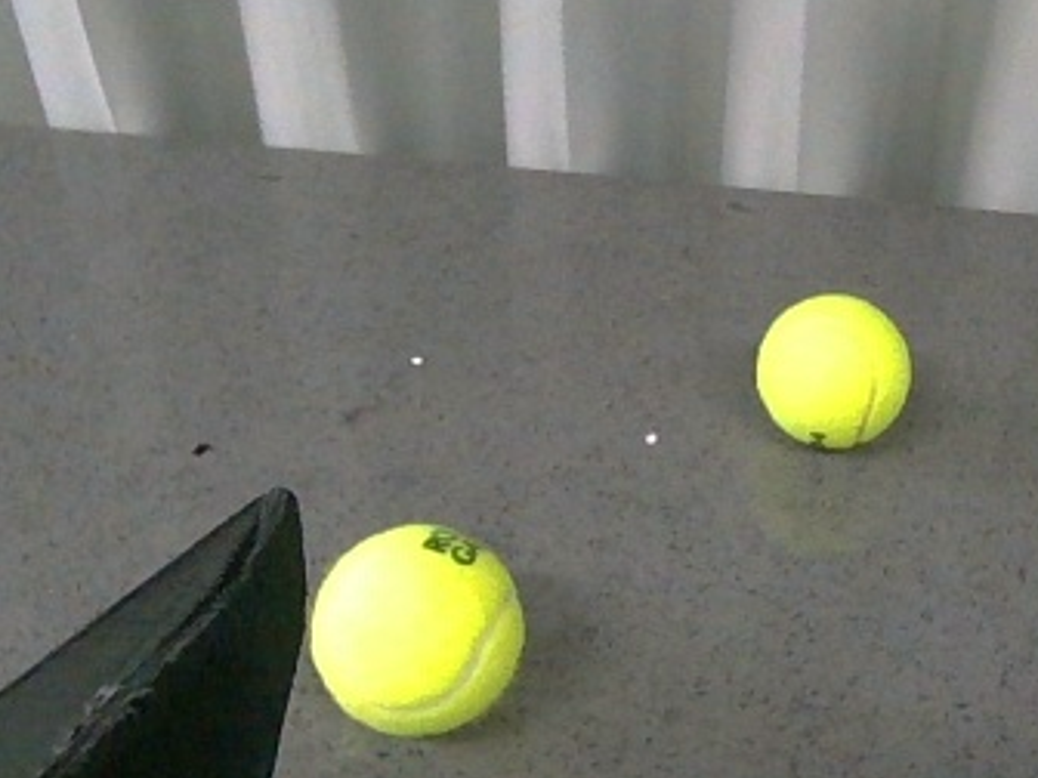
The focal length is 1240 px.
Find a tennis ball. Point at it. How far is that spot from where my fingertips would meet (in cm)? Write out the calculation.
Where the fingertips would meet: at (792, 546), depth ≈ 10.2 cm
Tennis ball: at (415, 628), depth ≈ 38.0 cm
Ahead = object depth - fingertip depth = 38.0 - 10.2 = 27.8 cm
Right of the fingertips ≈ -9.2 cm
Down from the fingertips ≈ 8.4 cm
Distance = sqrt(ahead^2 + right^2 + down^2) = sqrt(27.8^2 + (-9.2)^2 + 8.4^2) = 30.5 cm
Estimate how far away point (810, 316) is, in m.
0.530
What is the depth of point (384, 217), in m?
0.709
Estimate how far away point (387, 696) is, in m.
0.382
